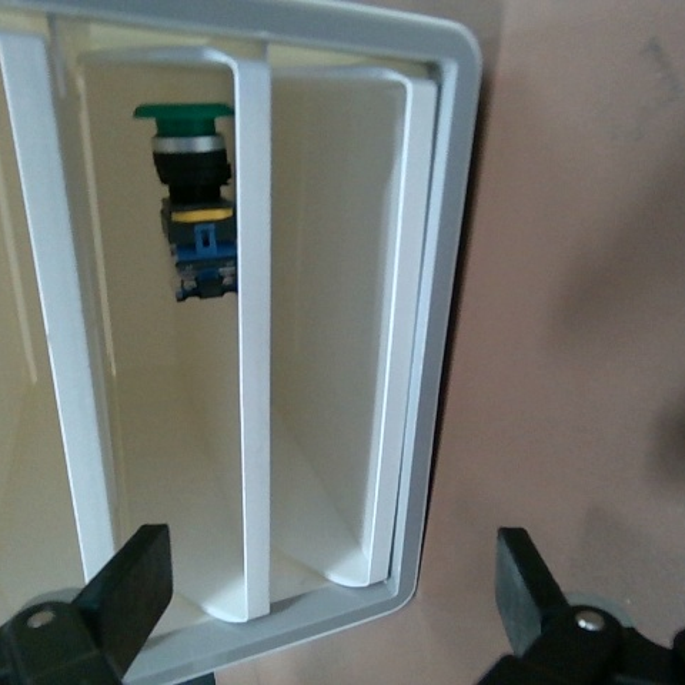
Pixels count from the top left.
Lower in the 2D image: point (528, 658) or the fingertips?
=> Point (528, 658)
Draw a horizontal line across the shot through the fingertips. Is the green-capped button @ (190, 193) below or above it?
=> Above
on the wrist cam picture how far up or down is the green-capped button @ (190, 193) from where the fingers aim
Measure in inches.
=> Up by 4.7in
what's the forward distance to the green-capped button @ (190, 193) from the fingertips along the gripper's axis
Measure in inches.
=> Around 2.7in
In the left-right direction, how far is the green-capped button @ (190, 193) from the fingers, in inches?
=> Left by 2.4in
